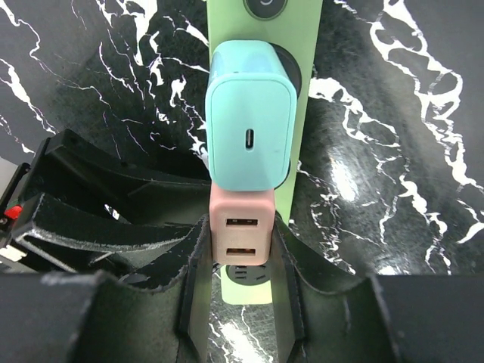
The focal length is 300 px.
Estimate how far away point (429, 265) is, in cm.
23.9
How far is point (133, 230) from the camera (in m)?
0.150
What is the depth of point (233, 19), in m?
0.123
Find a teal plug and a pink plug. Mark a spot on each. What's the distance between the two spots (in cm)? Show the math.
Teal plug: at (251, 98), depth ≈ 9.4 cm
Pink plug: at (243, 215), depth ≈ 11.5 cm
Offset in the image plane ≈ 3.9 cm
Depth offset = 11.5 - 9.4 = 2.1 cm
Distance = √(offset in the image plane² + depth offset²) = √(3.9² + 2.1²) = 4.4 cm
